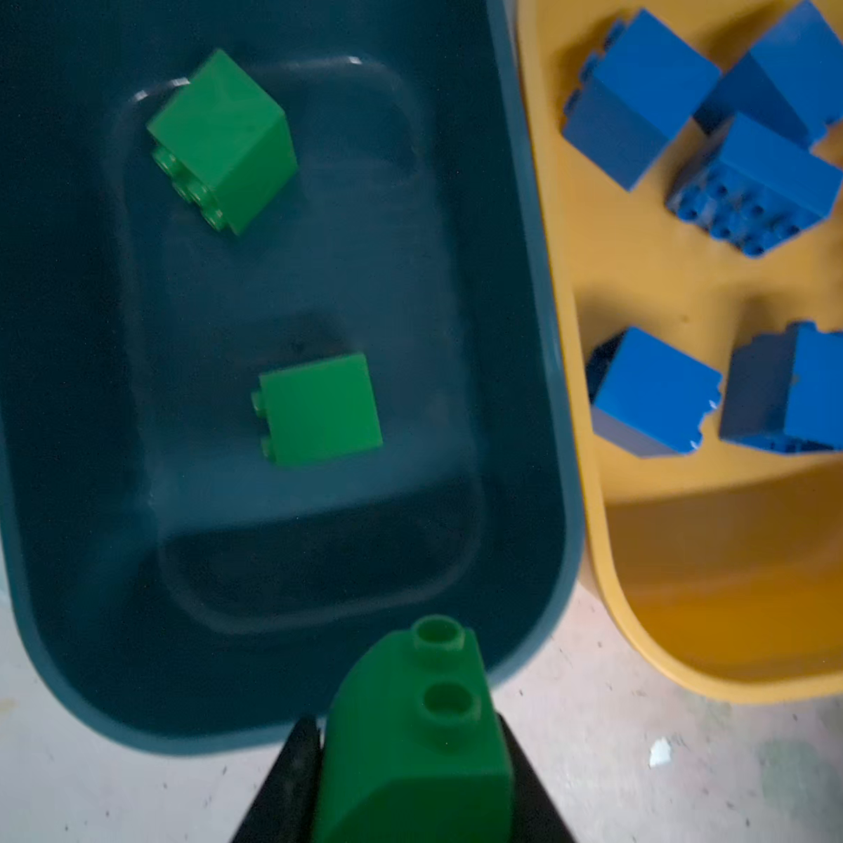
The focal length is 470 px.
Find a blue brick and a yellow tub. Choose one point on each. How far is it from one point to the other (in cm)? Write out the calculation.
Blue brick: pixel (650, 80), depth ≈ 17.6 cm
Yellow tub: pixel (800, 574), depth ≈ 20.0 cm
Gap across the image ≈ 19.3 cm
Depth gap = 20.0 - 17.6 = 2.4 cm
Straight-line distance = √(gap across the image² + depth gap²) = √(19.3² + 2.4²) = 19.4 cm
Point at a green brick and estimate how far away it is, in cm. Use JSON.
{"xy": [224, 153], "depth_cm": 16.9}
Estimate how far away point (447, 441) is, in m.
0.200
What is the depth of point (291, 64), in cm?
19.7
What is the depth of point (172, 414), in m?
0.197
